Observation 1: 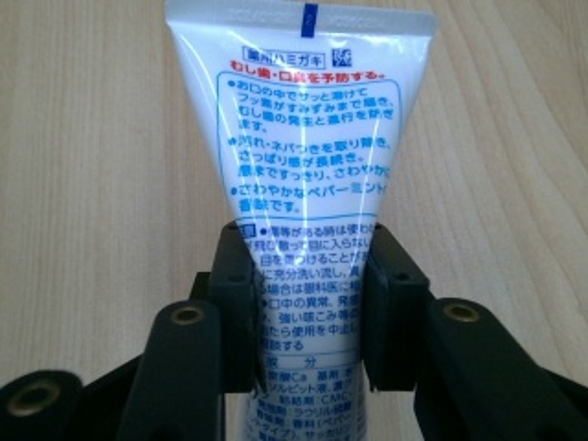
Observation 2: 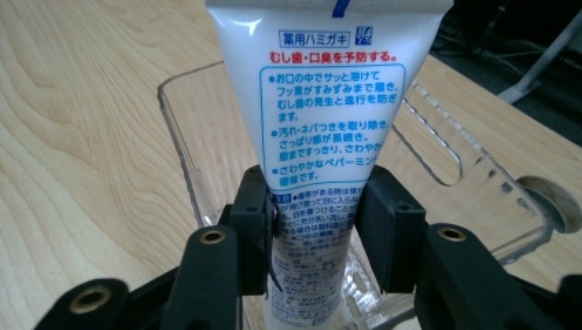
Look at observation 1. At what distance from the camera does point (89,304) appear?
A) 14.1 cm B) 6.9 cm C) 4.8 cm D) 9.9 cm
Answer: A)
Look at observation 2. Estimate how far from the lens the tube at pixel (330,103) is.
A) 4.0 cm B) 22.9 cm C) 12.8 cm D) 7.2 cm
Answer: D)
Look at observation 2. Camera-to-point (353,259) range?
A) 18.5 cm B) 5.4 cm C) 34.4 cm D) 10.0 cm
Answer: A)
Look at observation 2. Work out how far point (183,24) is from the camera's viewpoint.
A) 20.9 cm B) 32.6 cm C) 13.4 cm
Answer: B)
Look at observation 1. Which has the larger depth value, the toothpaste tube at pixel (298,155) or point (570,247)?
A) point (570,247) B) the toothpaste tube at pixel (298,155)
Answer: A)
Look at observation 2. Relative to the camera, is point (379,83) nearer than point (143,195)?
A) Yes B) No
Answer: A)
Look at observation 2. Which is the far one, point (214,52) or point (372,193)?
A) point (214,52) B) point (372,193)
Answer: A)
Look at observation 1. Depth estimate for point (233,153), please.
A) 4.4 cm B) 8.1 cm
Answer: B)
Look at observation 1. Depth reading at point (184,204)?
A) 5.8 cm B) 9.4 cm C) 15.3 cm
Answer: C)
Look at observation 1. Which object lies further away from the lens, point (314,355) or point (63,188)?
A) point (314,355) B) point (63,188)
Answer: B)
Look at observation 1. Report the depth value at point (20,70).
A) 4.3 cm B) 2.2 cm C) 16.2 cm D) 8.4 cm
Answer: C)
